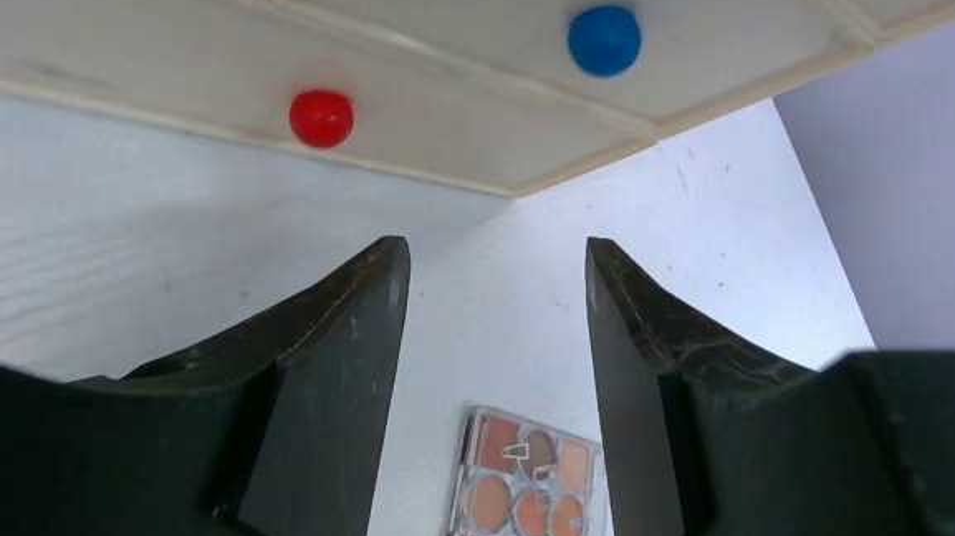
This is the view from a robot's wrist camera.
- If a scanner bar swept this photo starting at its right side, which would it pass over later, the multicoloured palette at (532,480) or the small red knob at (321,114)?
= the small red knob
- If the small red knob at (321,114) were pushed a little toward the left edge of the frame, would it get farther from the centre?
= yes
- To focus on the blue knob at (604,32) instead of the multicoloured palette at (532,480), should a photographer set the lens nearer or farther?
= nearer
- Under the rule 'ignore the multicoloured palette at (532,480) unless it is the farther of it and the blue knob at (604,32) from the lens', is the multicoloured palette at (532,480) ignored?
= no
